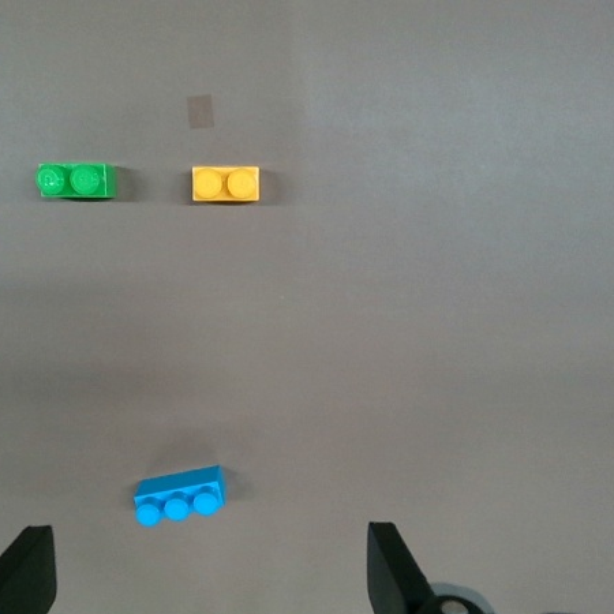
> Along the gripper's pointing direction, would the yellow block at (224,184) lie beyond a 6.5 inches advance? Format: JSON
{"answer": true}
> Please estimate how far the green two-stud brick lies ahead of the gripper tips along its pointing axis. [inches] A rough figure will do. Format: JSON
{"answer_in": 13}
> Locate the blue three-stud brick with one point. Format: JSON
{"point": [179, 498]}
